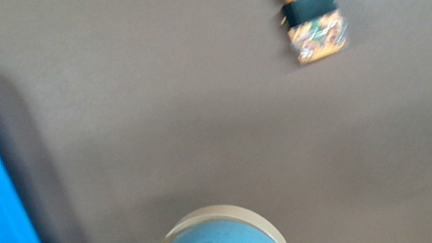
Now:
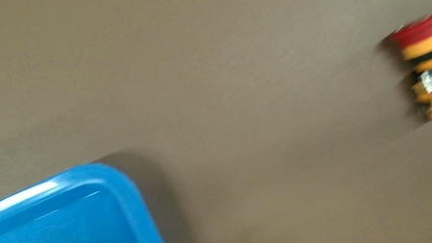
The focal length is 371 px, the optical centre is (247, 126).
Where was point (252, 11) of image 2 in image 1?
out of view
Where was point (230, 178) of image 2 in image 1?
[83, 107]
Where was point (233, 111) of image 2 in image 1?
[86, 36]
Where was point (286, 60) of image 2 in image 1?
out of view
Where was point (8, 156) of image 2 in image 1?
out of view
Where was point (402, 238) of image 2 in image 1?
[262, 191]
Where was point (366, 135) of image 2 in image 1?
[229, 75]
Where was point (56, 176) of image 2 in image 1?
out of view
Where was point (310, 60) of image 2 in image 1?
out of view
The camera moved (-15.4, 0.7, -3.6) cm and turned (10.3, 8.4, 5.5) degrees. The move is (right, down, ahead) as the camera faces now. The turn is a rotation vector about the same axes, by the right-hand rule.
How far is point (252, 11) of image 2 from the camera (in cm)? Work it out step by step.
Same point in image 1: out of view, so can't triangulate
Depth ≈ 29.9 cm
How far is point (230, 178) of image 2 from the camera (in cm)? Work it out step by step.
Same point in image 1: (83, 107)
Lens distortion: small
Without the rotation = (83, 107) rotated by (-10.3, -8.4, -5.5) degrees = (13, 195)
Disparity in x = 13 - 230 = -217 px
Pixels from centre = 13 - 247 = -234 px
Depth = (focal length * move right - pixels from centre * move ahead) / disparity = (371 * (-15.4) - (-234) * (-3.6)) / (-217) = (-5713.4 - 842.4) / (-217) = -6555.8 / (-217) = 30.2 cm
